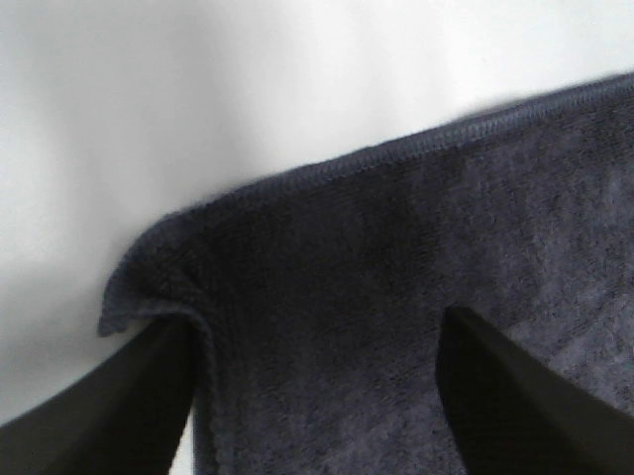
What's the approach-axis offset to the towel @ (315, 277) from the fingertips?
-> 14 mm
